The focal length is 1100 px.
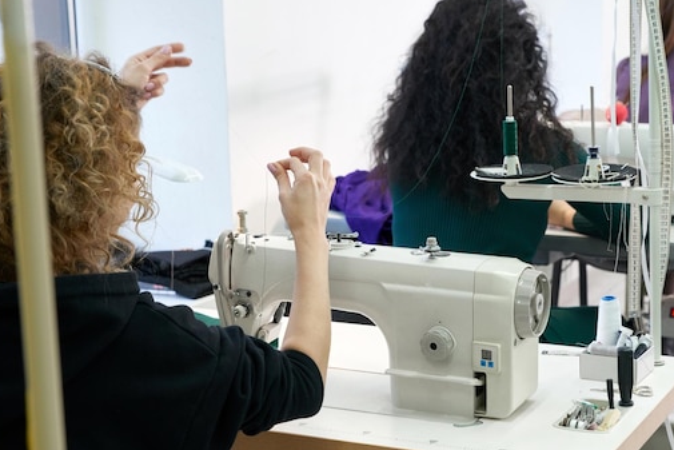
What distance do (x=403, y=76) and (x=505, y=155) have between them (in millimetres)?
789

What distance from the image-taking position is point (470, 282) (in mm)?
1637

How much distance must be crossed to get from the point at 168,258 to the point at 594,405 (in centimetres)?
124

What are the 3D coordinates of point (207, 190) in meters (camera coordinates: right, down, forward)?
(-0.33, -0.09, 2.81)

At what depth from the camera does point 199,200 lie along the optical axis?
9.26 ft

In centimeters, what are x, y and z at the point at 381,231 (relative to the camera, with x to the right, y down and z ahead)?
(12, 2, 292)

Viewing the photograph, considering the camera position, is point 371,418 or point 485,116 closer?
point 371,418

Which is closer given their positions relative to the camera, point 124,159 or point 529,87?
point 124,159

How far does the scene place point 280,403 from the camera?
1.41m

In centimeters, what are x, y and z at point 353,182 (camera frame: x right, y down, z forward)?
(5, -12, 311)

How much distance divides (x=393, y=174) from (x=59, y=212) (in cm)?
135

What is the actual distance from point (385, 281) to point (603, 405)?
40cm

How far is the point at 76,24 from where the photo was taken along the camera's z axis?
2.89 metres

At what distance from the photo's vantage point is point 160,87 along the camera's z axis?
1956 millimetres

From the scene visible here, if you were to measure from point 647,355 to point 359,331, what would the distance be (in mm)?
585

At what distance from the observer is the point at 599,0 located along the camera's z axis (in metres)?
5.33

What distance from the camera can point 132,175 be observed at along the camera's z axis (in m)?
1.35

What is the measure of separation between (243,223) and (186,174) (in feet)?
0.82

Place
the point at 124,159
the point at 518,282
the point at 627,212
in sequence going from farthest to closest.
1. the point at 627,212
2. the point at 518,282
3. the point at 124,159

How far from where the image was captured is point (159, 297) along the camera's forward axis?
8.45ft

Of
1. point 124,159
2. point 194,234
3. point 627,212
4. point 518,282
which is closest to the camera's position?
point 124,159

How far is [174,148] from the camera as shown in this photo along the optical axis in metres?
2.79

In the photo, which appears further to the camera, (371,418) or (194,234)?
(194,234)
